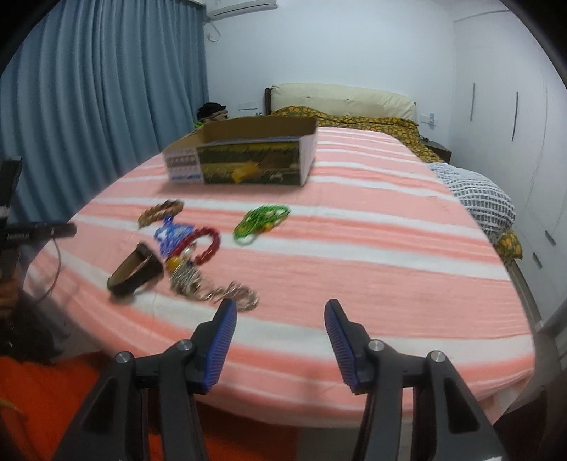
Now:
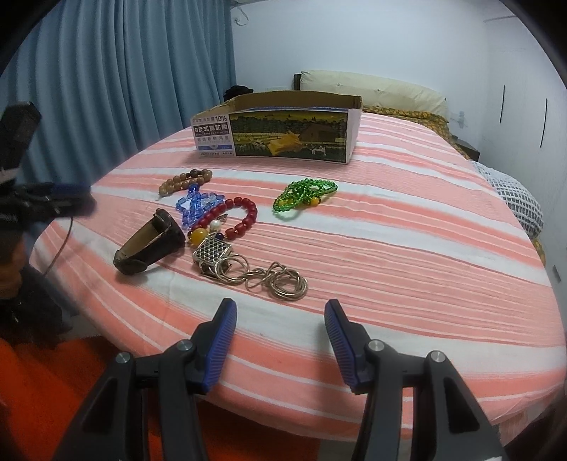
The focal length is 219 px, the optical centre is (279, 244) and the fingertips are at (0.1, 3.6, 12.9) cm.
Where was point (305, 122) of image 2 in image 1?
[262, 152]
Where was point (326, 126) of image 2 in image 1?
[281, 154]
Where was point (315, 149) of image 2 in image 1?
[272, 175]
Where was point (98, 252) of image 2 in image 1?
[90, 279]
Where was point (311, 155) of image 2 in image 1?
[269, 181]
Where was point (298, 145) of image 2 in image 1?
[258, 172]
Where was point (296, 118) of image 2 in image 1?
[254, 149]
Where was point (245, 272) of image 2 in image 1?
[210, 290]
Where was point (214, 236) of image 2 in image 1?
[186, 262]
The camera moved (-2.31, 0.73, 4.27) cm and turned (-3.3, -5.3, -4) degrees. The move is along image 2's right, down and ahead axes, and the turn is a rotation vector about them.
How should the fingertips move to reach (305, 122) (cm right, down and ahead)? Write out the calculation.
Match in image 1: (262, 152)
Lens distortion: too large to triangulate
Depth ~ 27.2 cm
Right of the camera ~ 3.6 cm
Down from the camera ~ -17.2 cm
Offset = (right, down, depth) - fingertips = (3.6, -17.2, 27.2) - (0.1, 3.6, 12.9) = (3.5, -20.8, 14.3) cm
Is that point where the fingertips would close? no
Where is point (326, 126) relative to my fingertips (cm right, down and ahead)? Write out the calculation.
Match in image 1: (281, 154)
Lens distortion: too large to triangulate
Depth ~ 26.6 cm
Right of the camera ~ 6.6 cm
Down from the camera ~ -16.4 cm
Offset = (right, down, depth) - fingertips = (6.6, -16.4, 26.6) - (0.1, 3.6, 12.9) = (6.5, -20.0, 13.7) cm
Is that point where the fingertips would close? no
